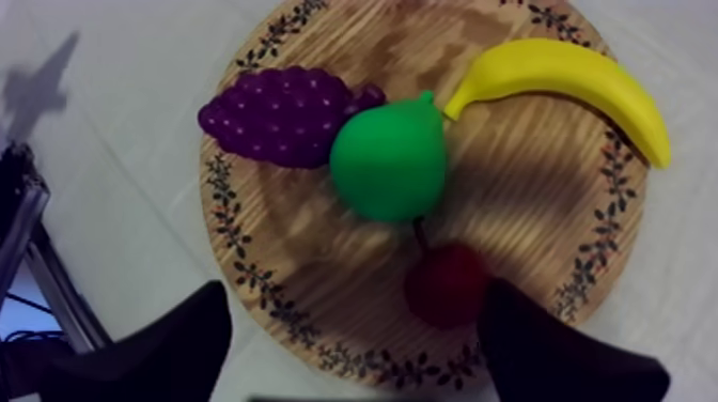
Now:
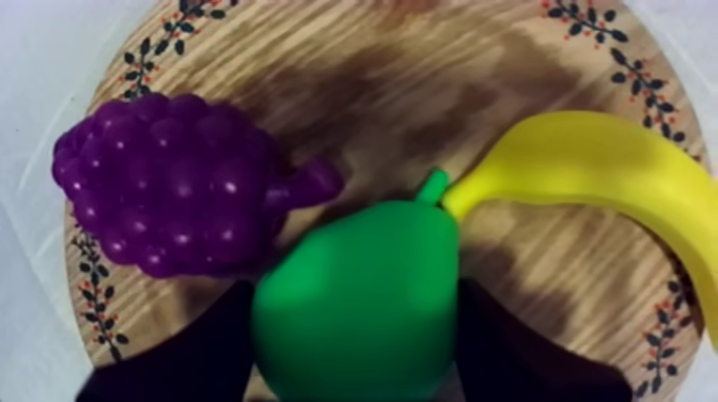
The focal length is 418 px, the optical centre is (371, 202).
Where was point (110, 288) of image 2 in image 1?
[237, 204]
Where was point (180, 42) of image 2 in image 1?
[273, 49]
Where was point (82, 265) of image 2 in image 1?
[215, 195]
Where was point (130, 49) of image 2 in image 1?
[241, 57]
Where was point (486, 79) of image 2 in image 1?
[458, 39]
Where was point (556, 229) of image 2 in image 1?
[517, 112]
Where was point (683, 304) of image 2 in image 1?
[622, 145]
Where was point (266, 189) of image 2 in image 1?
[344, 107]
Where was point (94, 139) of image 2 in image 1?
[238, 93]
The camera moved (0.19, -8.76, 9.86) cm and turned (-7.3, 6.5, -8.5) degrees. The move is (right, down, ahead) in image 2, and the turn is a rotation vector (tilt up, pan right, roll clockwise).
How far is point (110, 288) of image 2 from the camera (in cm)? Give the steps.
In image 1: (237, 204)
Lens distortion: too large to triangulate
Depth ≈ 16.1 cm
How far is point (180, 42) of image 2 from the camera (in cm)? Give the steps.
In image 1: (273, 49)
Lens distortion: too large to triangulate
Depth ≈ 15.9 cm
